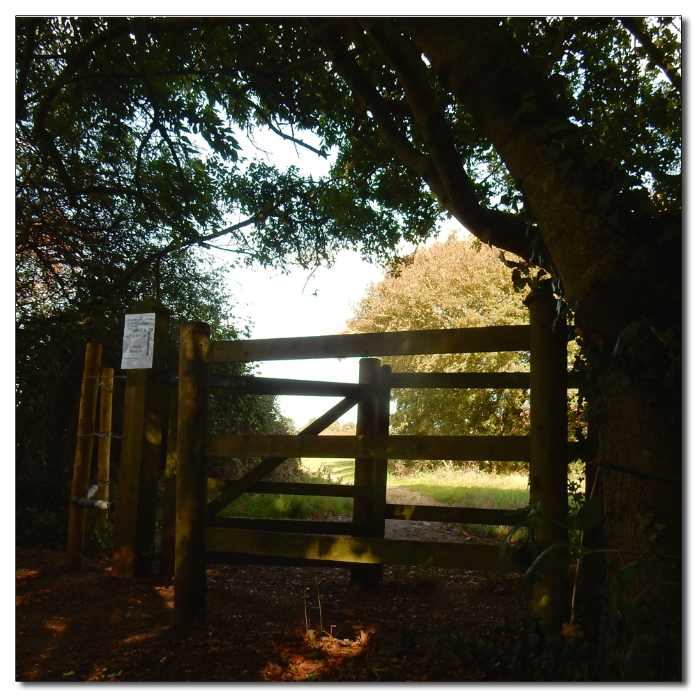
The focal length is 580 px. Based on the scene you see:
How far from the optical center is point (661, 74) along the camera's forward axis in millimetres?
4359

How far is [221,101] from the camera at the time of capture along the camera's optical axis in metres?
5.46

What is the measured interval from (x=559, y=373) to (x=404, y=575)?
2794 mm

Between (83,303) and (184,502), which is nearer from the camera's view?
(184,502)

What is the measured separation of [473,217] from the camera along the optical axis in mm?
3338

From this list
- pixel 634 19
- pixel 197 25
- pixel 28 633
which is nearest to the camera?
pixel 28 633

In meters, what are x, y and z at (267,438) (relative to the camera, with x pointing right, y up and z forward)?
(-0.44, -0.49, 3.14)

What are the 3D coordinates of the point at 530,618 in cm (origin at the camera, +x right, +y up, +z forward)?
(78, -115, 247)

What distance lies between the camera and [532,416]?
8.29 ft

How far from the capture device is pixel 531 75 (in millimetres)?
2793

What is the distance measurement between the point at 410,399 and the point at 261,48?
11130 millimetres

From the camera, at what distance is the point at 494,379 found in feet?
11.6

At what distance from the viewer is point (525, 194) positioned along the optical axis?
8.89ft

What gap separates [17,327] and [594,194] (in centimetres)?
501

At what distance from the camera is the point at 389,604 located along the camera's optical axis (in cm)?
395

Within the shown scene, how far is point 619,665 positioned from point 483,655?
579mm

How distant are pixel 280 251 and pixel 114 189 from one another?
241 cm

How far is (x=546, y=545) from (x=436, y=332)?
1.07 m

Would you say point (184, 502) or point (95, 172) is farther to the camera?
point (95, 172)

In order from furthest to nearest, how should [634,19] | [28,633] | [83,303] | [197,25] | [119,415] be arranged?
[119,415] → [83,303] → [197,25] → [634,19] → [28,633]

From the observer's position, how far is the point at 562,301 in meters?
2.51

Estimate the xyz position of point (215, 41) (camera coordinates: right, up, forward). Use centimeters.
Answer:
(-122, 282, 530)
